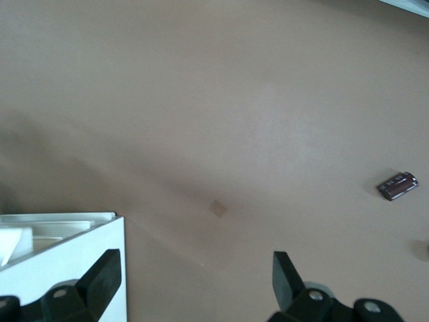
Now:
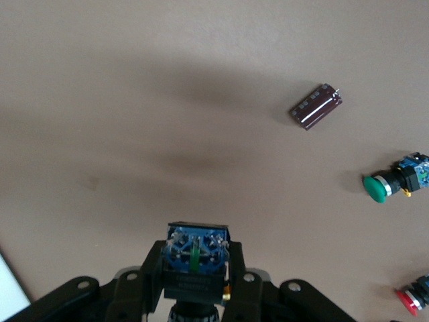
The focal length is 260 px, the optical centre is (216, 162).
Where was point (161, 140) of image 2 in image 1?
[282, 189]
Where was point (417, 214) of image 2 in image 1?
out of view
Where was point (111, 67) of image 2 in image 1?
[263, 136]
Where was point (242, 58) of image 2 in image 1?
[350, 146]
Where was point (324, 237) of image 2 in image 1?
[397, 299]
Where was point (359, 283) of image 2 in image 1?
out of view
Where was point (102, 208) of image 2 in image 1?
[220, 233]
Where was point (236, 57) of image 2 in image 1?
[346, 145]
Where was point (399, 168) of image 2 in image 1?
out of view
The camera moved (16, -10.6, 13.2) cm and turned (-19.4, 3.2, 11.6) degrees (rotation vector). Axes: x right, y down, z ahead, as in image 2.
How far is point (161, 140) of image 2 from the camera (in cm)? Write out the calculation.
In image 1: (282, 189)
Lens distortion: small
With the camera's turn undone = (282, 189) rotated by (19.4, -3.2, -11.6) degrees = (264, 88)
Parallax in x = 264 - 161 = 103 px
Pixels from centre = 264 - 216 = 48 px
Depth = (focal length * move right - pixels from centre * move ahead) / parallax = (260 * 16 - 48 * 13.2) / 103 = (4160 - 633.6) / 103 = 3526.4 / 103 = 34.2 cm
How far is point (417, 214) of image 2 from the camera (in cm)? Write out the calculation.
In image 1: out of view, so can't triangulate
Estimated depth ≈ 37.4 cm
